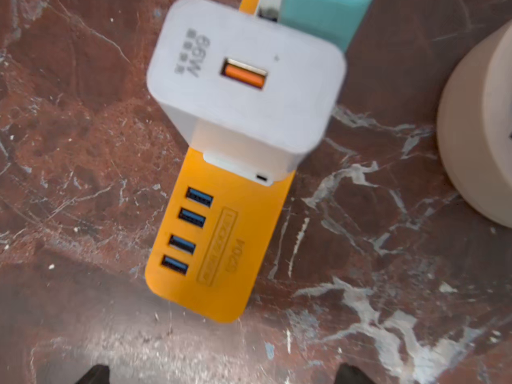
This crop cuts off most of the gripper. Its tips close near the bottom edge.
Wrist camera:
How far does the camera sit from the round beige socket near x=500, y=144? Tell me briefly.
=> Depth: 11.6 centimetres.
How much more forward travel do the fingers need to be level with the teal plug near x=328, y=5? Answer in a sentence.
=> It's 3.5 centimetres.
which way in the cam pic up or down so the jaws face the orange power strip near x=213, y=245
Tell me briefly.
=> Up, in the camera frame.
The white charger plug near x=247, y=76 is the target. How far do I shift sideways and vertically to align? Tell me briefly.
=> Approximately 0.6 centimetres to the right and 8.7 centimetres up.
how much sideways and how much vertical for the gripper to target the teal plug near x=328, y=5
Reply in plain English.
=> 3.0 centimetres to the right and 10.5 centimetres up to line up with the teal plug near x=328, y=5.
